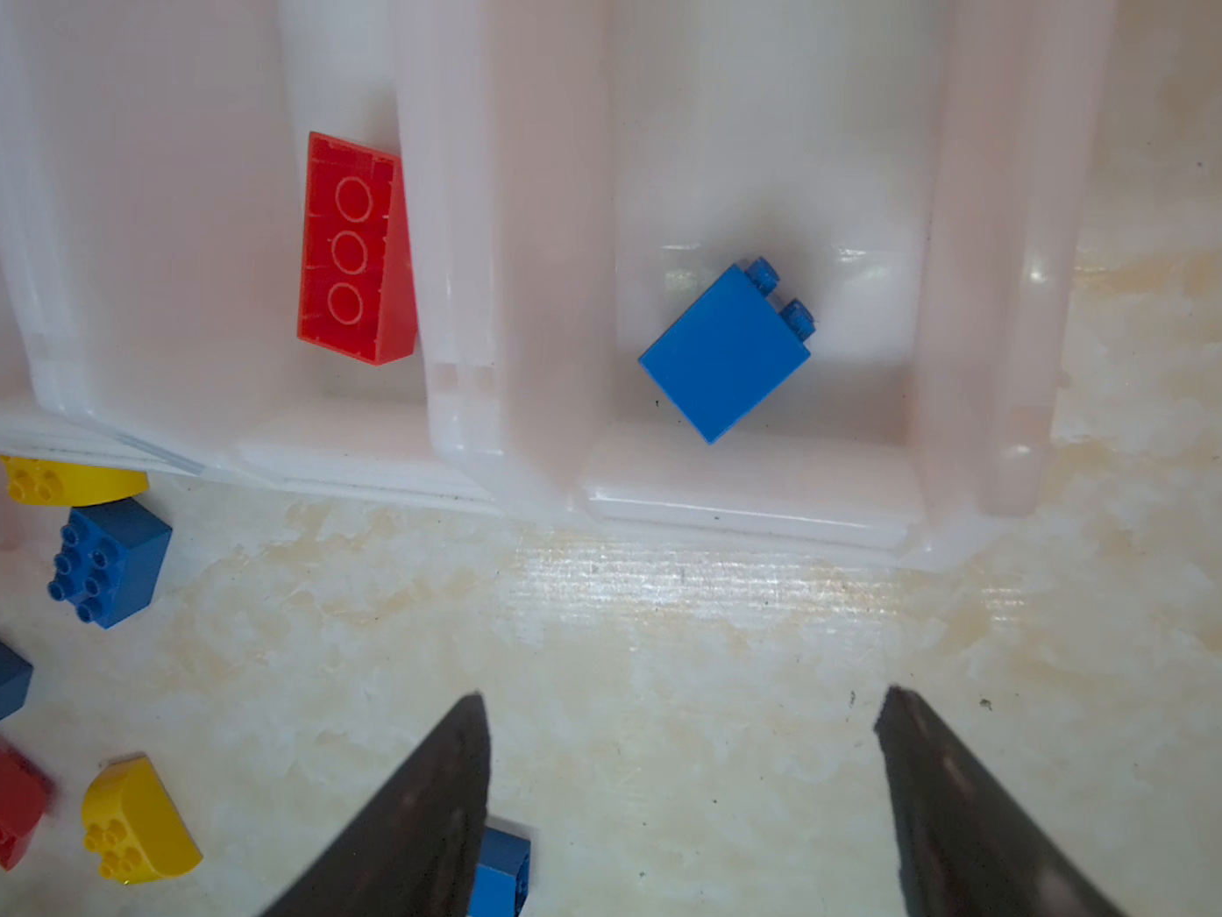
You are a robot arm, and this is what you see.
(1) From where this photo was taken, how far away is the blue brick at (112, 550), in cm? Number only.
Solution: 26
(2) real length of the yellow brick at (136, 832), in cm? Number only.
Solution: 6
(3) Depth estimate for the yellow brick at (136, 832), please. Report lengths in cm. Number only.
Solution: 30
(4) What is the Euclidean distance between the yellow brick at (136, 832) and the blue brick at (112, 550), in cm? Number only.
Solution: 16
